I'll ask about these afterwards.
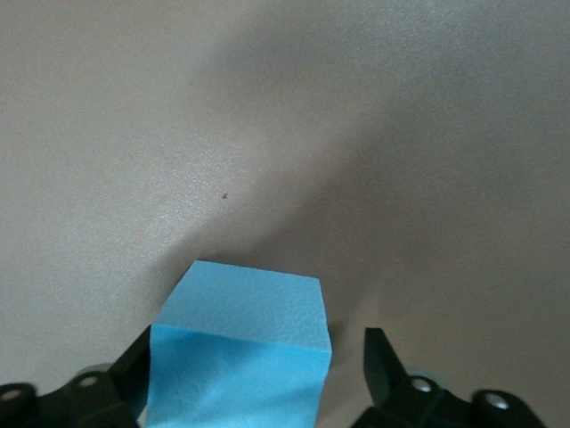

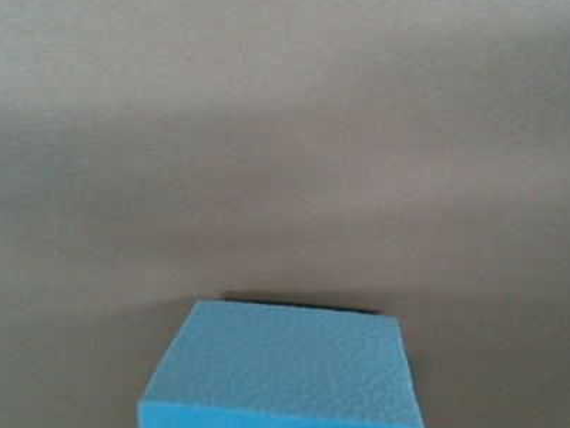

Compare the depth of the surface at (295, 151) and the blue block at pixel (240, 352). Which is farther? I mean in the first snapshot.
the surface at (295, 151)
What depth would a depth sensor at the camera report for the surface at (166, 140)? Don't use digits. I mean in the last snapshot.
fifteen centimetres
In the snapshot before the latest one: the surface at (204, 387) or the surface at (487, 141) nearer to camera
the surface at (204, 387)
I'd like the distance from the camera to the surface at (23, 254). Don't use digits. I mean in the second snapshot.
sixteen centimetres
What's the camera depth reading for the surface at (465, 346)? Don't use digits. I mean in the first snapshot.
seventeen centimetres
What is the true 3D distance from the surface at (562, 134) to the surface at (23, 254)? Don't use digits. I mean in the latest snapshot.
fifteen centimetres
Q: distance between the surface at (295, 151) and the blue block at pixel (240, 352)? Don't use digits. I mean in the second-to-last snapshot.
eight centimetres
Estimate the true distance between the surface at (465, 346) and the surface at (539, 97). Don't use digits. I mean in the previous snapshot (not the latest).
twelve centimetres
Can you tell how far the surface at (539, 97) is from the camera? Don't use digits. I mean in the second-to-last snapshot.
fourteen centimetres
